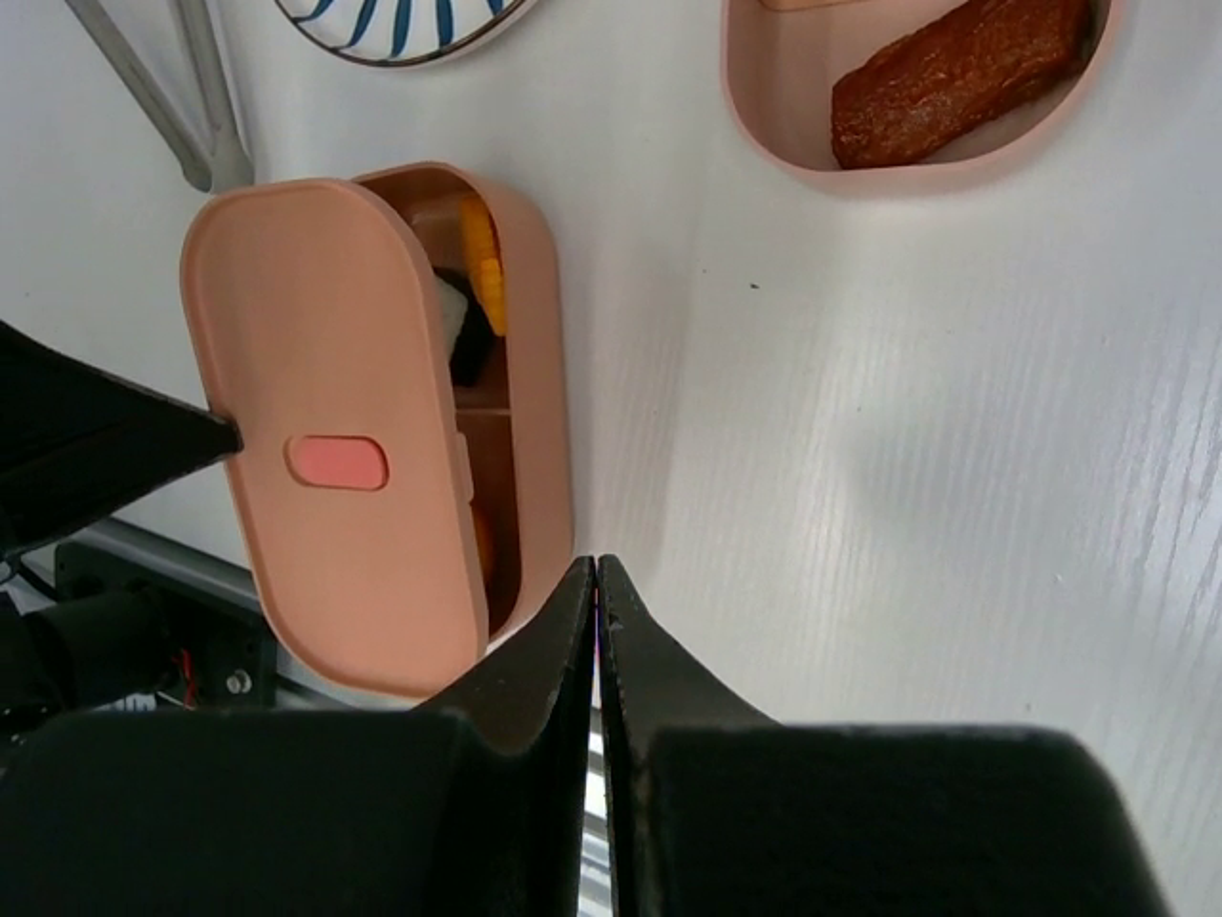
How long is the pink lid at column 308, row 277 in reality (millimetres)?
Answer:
186 mm
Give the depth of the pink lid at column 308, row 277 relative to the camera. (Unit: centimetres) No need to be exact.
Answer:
24 cm
